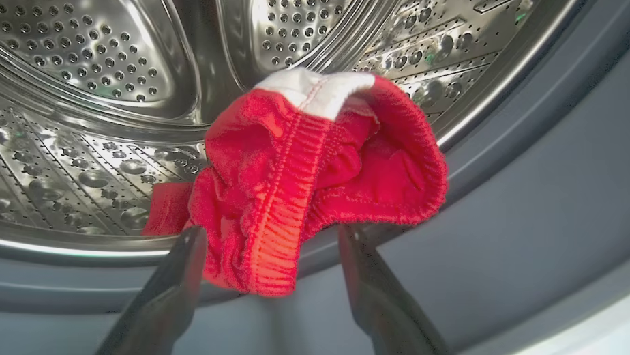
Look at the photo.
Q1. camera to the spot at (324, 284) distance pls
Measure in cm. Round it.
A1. About 13cm

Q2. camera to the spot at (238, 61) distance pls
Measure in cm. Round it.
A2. About 35cm

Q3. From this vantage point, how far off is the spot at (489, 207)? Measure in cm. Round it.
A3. About 12cm

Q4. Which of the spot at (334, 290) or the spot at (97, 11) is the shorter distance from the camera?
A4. The spot at (334, 290)

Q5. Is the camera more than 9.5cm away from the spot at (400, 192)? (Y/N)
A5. Y

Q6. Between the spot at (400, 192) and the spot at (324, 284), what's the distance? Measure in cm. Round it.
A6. About 5cm

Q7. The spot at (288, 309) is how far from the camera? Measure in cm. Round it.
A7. About 13cm

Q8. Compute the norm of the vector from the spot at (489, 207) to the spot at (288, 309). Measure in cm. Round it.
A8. About 8cm

